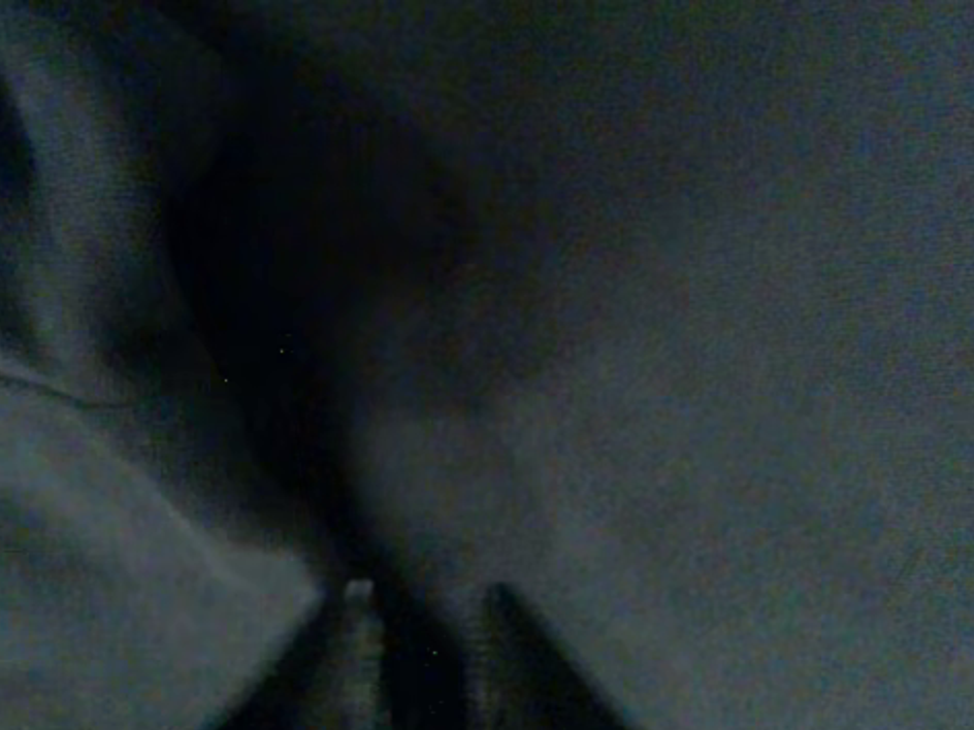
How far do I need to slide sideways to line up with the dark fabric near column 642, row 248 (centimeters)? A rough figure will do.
Right 3 centimeters
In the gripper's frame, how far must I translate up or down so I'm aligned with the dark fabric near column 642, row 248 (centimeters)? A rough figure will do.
Up 5 centimeters
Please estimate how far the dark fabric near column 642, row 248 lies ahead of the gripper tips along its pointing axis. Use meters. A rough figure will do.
~0.03 meters
